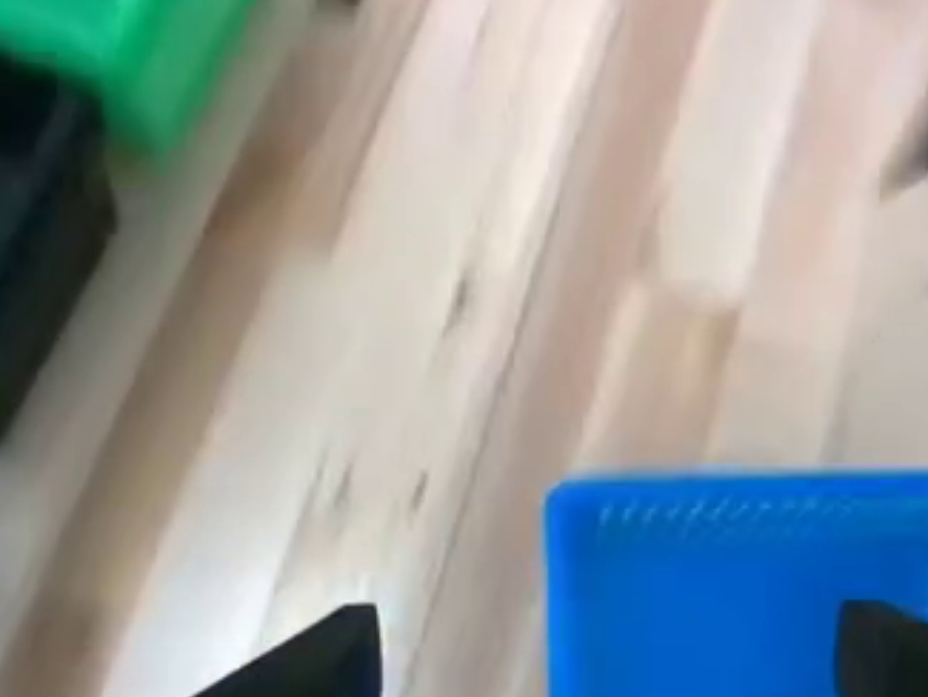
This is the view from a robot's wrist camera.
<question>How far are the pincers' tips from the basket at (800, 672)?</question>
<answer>0.24m.</answer>
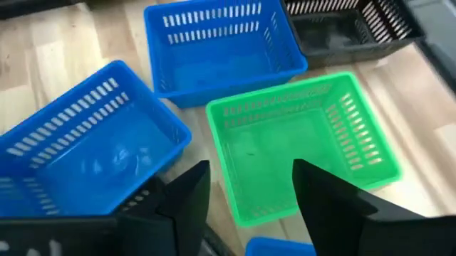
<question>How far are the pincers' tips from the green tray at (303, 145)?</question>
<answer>0.17m.</answer>
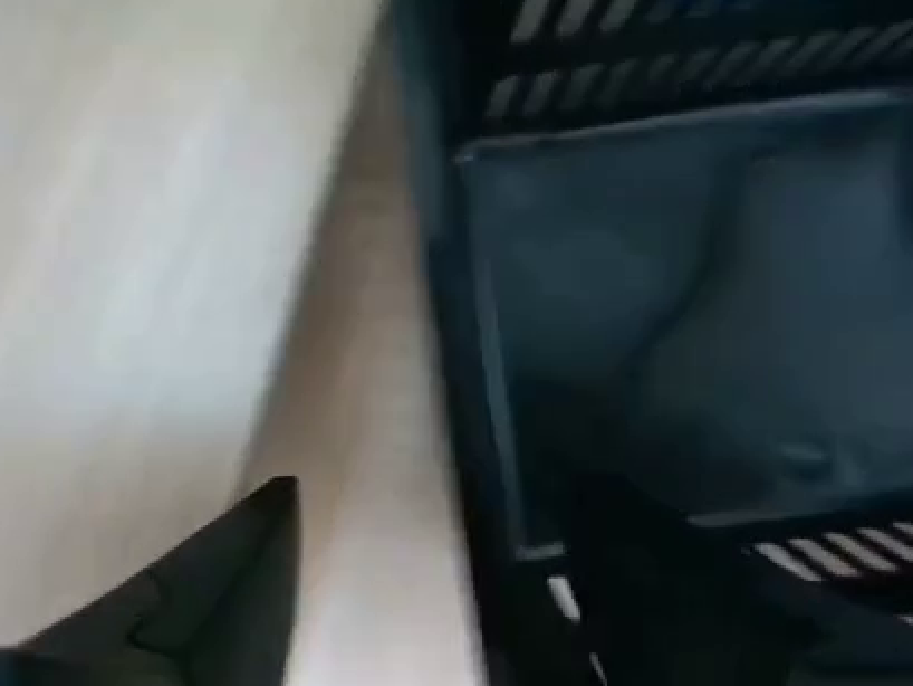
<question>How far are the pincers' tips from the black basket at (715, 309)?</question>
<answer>0.07m.</answer>
